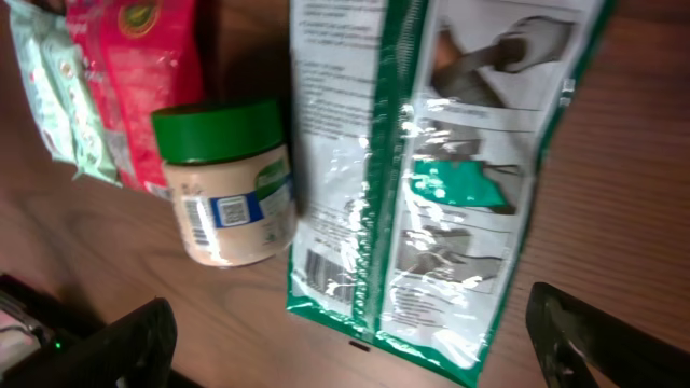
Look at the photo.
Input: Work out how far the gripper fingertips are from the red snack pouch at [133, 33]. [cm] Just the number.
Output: 19.5
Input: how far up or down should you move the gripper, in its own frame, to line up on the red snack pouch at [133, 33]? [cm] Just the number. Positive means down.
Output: -7.1
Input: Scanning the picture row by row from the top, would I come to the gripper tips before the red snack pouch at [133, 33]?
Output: no
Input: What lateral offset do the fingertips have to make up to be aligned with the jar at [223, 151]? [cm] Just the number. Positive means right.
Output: -5.6
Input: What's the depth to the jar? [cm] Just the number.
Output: 16.5
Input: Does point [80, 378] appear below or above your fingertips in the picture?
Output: below
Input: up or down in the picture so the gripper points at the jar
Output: up
